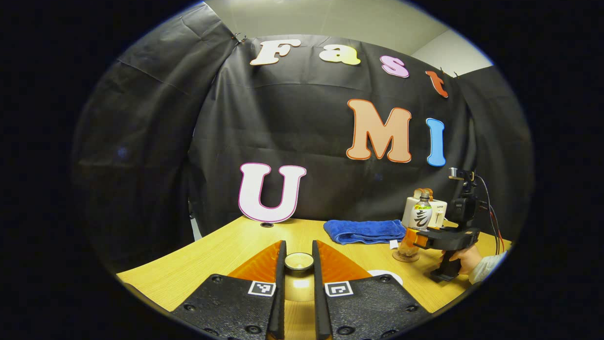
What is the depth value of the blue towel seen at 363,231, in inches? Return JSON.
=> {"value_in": 19.8}
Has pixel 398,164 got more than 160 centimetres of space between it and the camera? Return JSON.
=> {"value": false}
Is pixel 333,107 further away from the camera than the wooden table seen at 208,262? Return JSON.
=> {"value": true}
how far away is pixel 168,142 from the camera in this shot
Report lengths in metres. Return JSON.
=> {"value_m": 0.559}
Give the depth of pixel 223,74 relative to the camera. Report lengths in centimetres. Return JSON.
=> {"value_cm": 68.6}
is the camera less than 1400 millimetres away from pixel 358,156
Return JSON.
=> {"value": true}
